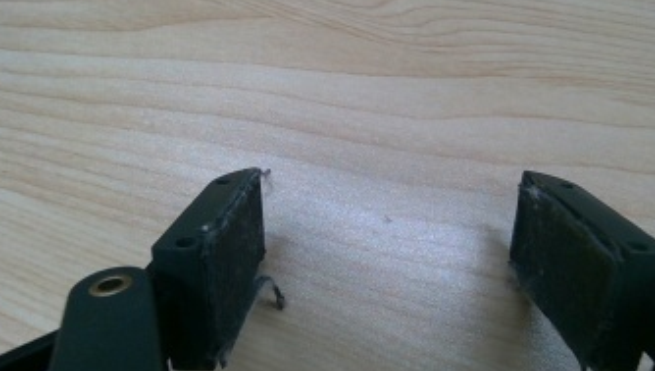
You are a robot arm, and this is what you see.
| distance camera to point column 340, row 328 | 9.6 centimetres |
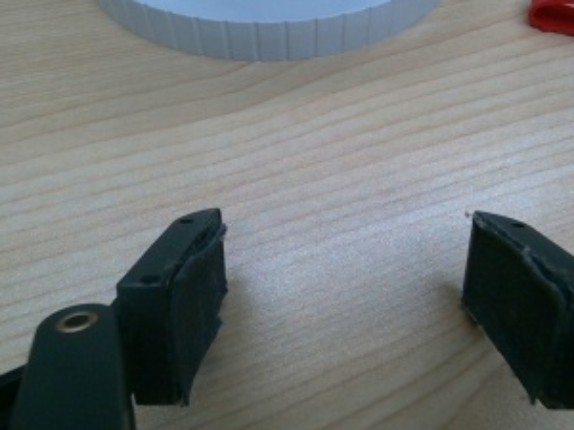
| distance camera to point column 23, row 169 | 13.0 centimetres |
